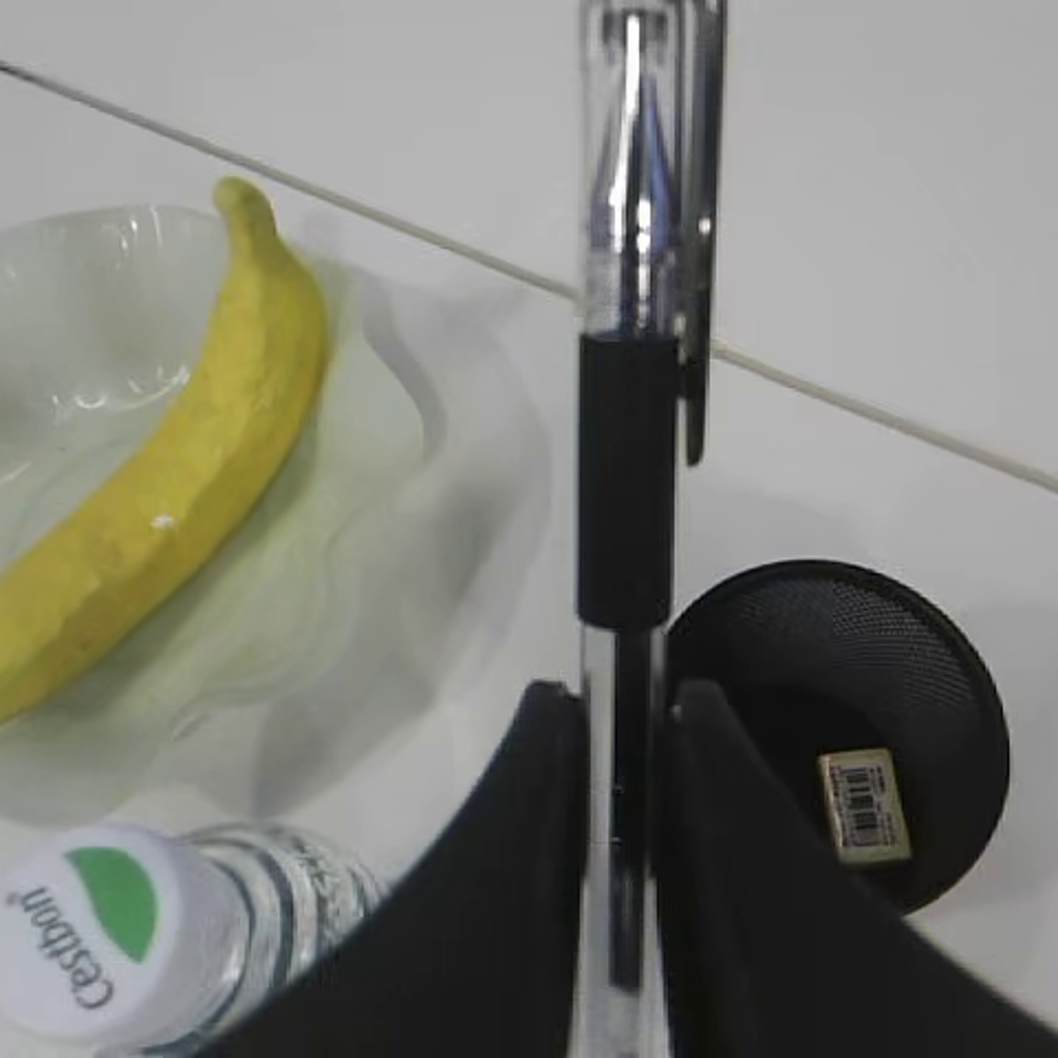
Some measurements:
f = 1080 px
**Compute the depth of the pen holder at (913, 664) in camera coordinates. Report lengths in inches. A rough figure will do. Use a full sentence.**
Measured from the camera, the pen holder at (913, 664) is 11 inches away.

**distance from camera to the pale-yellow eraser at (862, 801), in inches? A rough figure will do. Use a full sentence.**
In camera coordinates, the pale-yellow eraser at (862, 801) has a depth of 13 inches.

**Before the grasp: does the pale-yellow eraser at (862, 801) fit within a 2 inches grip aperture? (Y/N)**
Y

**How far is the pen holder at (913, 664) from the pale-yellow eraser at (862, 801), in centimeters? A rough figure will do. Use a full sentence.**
The pale-yellow eraser at (862, 801) lies at a distance from the pen holder at (913, 664) of about 6 centimeters.

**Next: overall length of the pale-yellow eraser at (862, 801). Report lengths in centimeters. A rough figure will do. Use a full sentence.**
The span of the pale-yellow eraser at (862, 801) along its longest direction is 3 centimeters.

